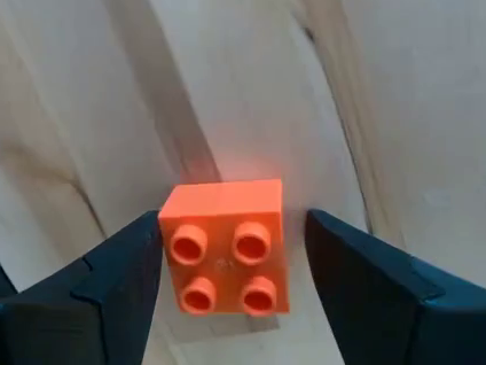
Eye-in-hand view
Input: From this photo, how wide is the orange block?
Output: roughly 29 millimeters
Input: What's the camera's distance to the orange block?
Output: It's roughly 91 millimeters from the lens.
